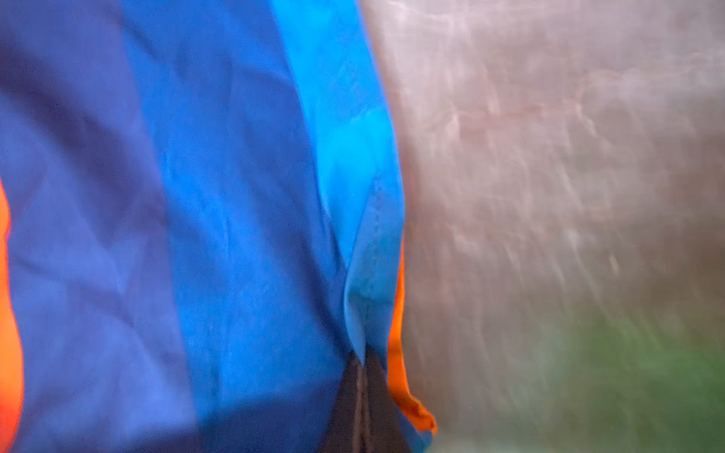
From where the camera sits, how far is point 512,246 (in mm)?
104

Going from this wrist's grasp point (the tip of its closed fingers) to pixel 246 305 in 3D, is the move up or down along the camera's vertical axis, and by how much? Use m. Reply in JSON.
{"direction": "up", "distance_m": 0.021}

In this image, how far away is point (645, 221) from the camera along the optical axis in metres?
0.104

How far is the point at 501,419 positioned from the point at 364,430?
6.0 centimetres

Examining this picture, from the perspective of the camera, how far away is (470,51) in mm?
117

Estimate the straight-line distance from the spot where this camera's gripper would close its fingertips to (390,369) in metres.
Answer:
0.013

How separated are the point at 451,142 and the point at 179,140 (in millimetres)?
109

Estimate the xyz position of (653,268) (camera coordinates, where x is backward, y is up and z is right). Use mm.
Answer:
(-101, -18, 118)

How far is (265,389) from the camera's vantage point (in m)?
0.093

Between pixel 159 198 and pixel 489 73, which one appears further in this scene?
pixel 489 73

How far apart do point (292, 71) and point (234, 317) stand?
0.094 metres

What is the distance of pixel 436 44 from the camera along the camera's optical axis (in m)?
0.118

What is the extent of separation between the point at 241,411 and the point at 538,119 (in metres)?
0.162

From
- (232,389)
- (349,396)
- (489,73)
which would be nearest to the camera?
(349,396)

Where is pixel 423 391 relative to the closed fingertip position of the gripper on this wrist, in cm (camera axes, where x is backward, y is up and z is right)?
(-0.2, -1.0, 2.6)

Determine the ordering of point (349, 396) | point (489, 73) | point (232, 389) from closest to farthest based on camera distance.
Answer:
point (349, 396) → point (232, 389) → point (489, 73)

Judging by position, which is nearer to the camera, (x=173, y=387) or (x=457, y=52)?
(x=173, y=387)

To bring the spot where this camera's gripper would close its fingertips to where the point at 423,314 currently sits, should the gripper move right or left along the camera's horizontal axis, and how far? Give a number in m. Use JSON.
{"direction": "right", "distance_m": 0.027}

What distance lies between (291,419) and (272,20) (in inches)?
5.84

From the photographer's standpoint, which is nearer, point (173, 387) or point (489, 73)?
point (173, 387)

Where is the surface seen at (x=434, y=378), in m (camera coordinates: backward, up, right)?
(-0.097, -0.056, 0.029)

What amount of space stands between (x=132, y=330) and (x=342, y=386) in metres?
0.073

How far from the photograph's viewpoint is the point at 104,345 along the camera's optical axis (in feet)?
0.278

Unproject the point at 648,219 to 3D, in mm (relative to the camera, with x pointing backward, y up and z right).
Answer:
(-104, 0, 119)

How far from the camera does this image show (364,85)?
0.109 meters

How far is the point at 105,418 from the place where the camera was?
0.082 m

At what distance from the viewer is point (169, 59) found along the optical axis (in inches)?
4.00
